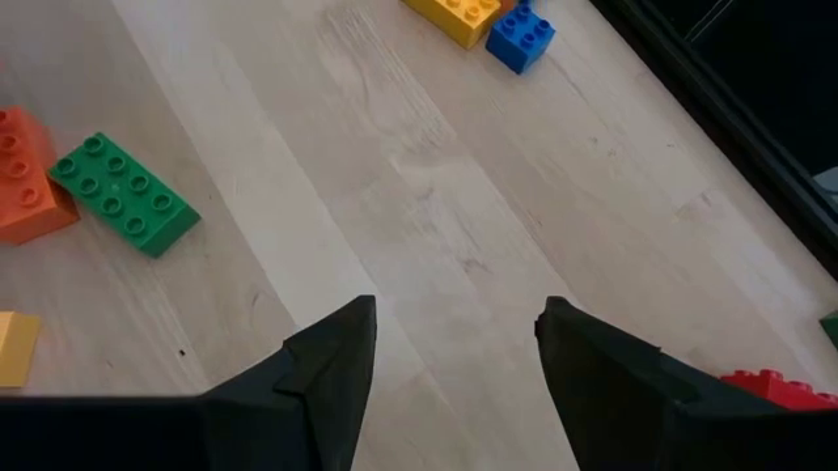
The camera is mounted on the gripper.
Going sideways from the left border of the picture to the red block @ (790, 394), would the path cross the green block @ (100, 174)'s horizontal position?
yes
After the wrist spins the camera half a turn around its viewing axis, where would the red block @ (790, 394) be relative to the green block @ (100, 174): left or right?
left
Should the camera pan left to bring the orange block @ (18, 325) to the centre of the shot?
yes
